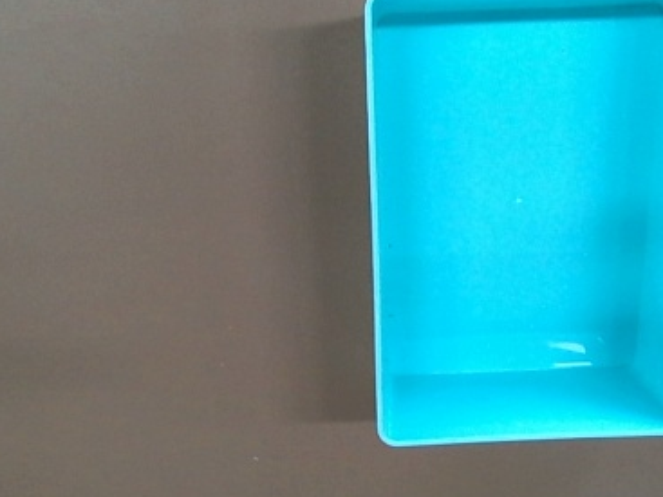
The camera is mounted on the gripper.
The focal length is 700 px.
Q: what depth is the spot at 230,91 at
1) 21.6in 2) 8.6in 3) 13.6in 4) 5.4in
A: 1
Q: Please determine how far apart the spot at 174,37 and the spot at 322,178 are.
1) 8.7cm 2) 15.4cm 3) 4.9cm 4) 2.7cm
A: 2
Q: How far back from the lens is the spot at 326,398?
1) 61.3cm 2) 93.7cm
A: 1
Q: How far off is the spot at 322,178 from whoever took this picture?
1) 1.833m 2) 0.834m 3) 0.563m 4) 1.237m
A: 3
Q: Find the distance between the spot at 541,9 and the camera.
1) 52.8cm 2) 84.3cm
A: 1
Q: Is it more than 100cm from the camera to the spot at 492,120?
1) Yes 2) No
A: 2
